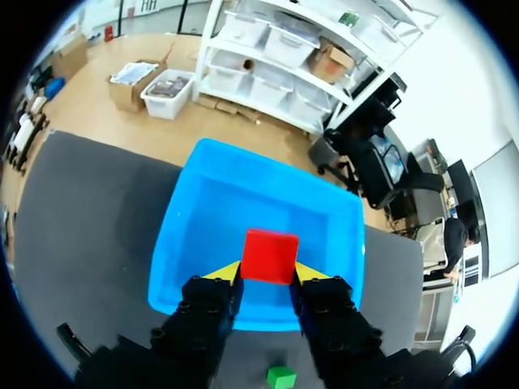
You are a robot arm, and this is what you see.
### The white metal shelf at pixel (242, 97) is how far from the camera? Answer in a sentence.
The image puts the white metal shelf at pixel (242, 97) at a depth of 1.092 meters.

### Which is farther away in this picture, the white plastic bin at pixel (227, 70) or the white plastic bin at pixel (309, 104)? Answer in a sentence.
Comparing the white plastic bin at pixel (309, 104) and the white plastic bin at pixel (227, 70), the more distant object is the white plastic bin at pixel (309, 104).

